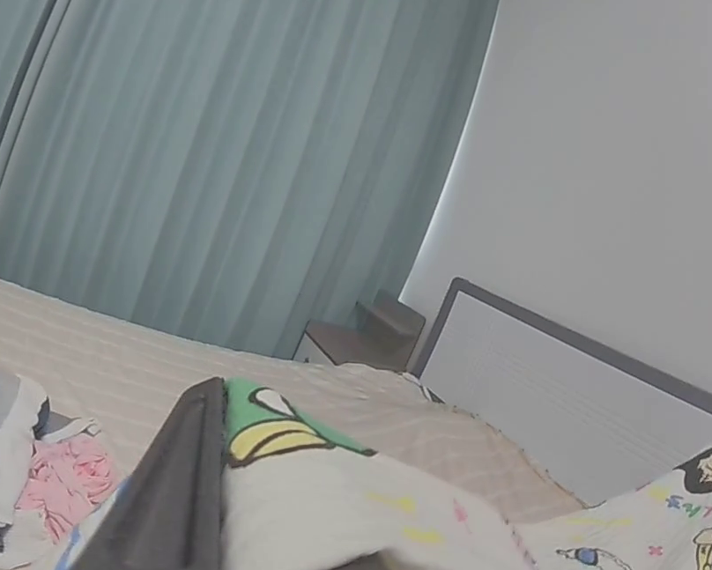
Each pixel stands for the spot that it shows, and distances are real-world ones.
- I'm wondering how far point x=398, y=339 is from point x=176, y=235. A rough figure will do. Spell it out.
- Ninety-seven centimetres
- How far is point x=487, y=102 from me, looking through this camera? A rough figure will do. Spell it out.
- One hundred ninety-one centimetres
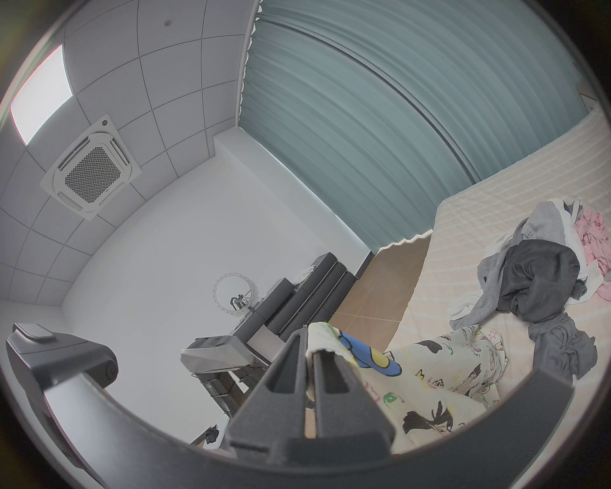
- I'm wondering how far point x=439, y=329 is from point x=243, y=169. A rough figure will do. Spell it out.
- Two hundred forty-nine centimetres
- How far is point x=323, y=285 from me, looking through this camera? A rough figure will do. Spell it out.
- One hundred ninety-seven centimetres
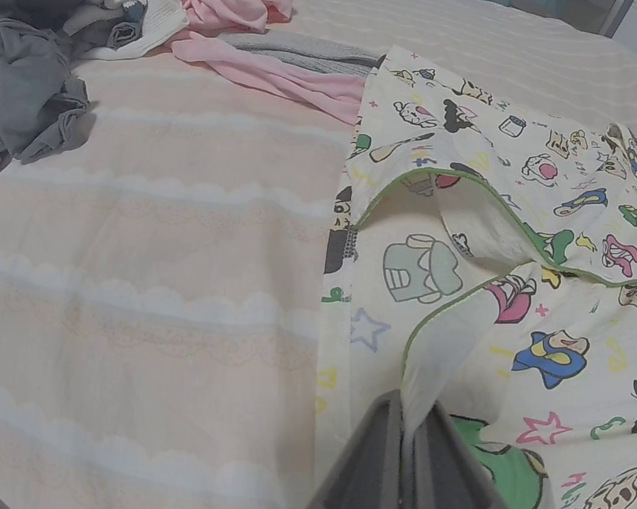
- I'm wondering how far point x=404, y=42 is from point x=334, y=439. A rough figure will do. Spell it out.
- Forty-nine centimetres
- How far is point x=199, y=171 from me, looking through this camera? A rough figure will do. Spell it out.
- Twenty-two centimetres
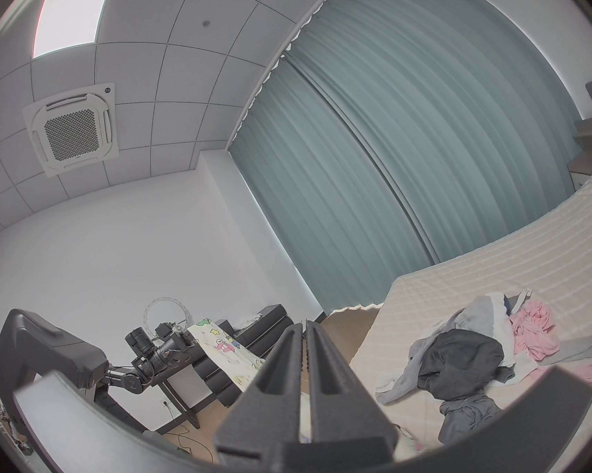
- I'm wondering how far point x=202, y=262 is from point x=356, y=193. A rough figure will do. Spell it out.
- One hundred ninety-five centimetres
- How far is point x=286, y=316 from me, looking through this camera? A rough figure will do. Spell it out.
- Two hundred twelve centimetres
